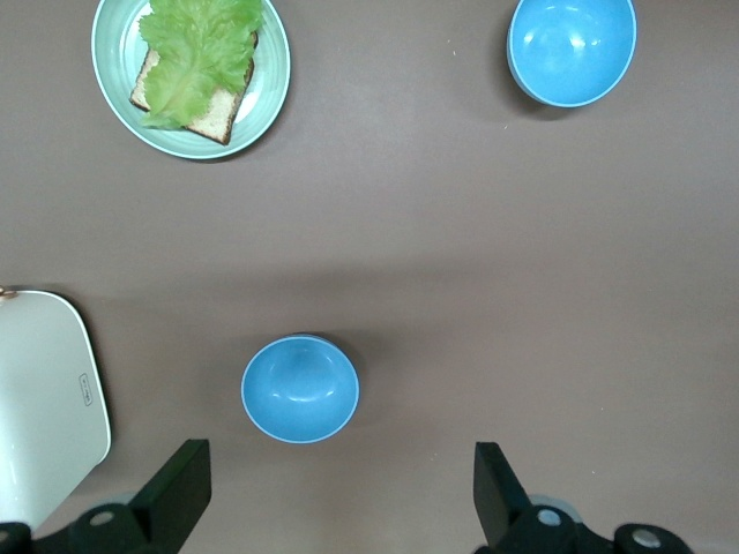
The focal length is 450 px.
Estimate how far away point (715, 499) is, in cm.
64.8
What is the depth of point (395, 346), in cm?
56.7
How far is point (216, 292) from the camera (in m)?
0.54
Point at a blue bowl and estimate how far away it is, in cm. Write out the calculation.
Position in the image: (298, 383)
Opposite edges: (241, 388), (358, 388)
Span in pixels = 358 - 241 = 117 px
Real span ≈ 13.5 cm
Distance from the camera = focal length × real span / span in pixels = 450 × 13.5 / 117 = 51.9 cm
